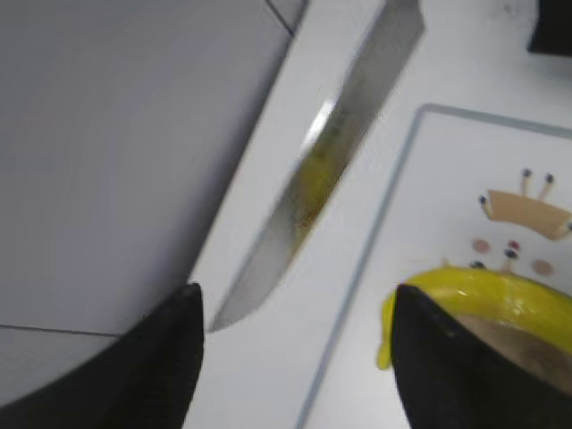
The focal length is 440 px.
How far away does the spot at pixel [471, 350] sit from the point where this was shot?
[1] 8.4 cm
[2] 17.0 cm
[1]

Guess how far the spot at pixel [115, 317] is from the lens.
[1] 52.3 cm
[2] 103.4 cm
[1]

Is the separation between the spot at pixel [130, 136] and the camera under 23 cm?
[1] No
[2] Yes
[1]

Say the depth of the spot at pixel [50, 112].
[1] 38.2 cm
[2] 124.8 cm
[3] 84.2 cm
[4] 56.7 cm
[1]

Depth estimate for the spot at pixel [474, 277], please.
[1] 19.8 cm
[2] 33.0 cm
[2]

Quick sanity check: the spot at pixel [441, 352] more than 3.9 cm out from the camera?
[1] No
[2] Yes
[2]

